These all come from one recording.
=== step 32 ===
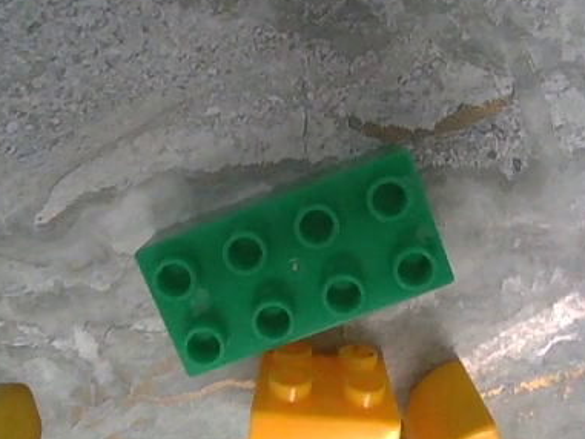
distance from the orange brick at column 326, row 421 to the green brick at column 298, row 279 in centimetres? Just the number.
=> 3.0
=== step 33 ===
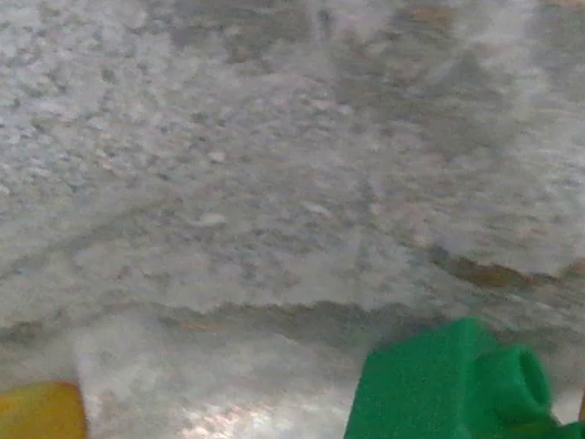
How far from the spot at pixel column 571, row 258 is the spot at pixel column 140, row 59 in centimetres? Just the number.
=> 7.0
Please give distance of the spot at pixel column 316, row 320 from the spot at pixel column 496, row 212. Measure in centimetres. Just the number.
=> 3.1
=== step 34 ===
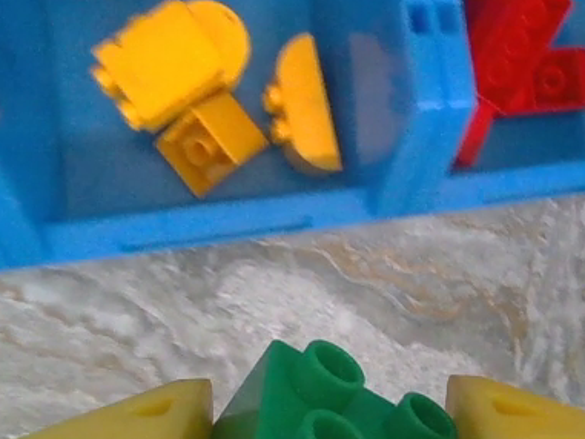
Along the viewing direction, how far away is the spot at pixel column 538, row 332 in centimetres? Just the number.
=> 32.5
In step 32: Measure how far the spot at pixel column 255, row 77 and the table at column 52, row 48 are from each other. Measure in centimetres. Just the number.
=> 4.8
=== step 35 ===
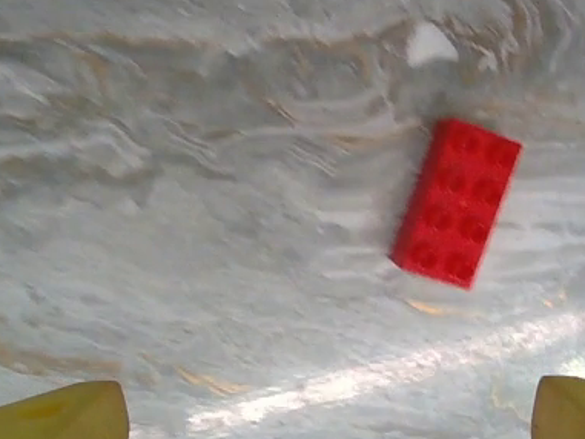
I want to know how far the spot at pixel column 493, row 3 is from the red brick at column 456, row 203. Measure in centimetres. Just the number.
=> 8.7
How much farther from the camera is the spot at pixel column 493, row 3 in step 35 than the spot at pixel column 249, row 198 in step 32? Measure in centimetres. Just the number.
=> 9.9
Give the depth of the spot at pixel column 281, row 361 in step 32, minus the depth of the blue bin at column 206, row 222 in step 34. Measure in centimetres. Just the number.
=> -10.1
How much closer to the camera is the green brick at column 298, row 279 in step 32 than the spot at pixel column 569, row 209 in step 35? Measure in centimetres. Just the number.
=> 13.2
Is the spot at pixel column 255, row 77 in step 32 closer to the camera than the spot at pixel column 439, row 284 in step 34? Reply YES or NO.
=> YES
